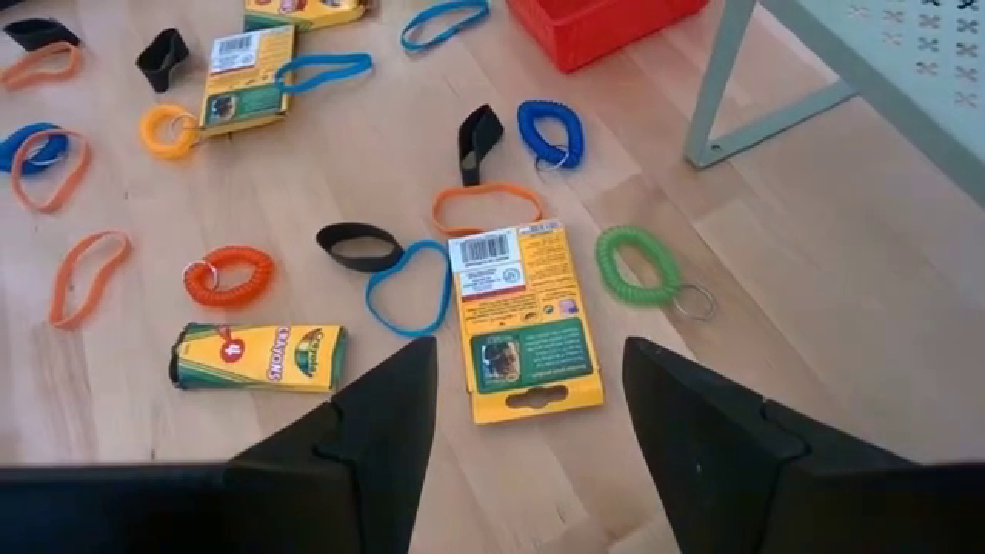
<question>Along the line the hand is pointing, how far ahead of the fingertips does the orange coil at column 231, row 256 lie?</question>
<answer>8.7in</answer>
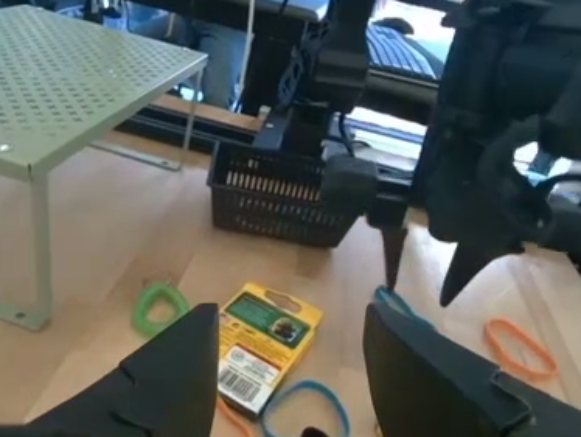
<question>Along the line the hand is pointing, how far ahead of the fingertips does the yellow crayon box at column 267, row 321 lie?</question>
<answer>9.8in</answer>
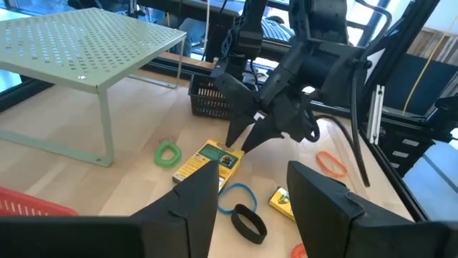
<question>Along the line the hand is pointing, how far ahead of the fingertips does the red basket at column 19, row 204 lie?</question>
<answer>3.1in</answer>
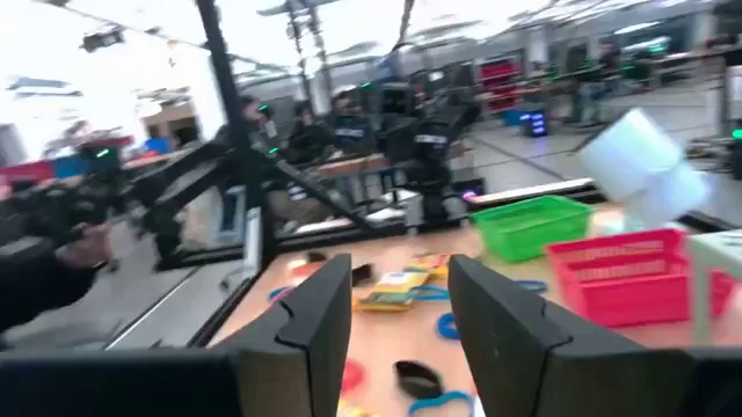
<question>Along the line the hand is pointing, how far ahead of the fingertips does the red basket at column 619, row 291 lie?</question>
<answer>8.7in</answer>
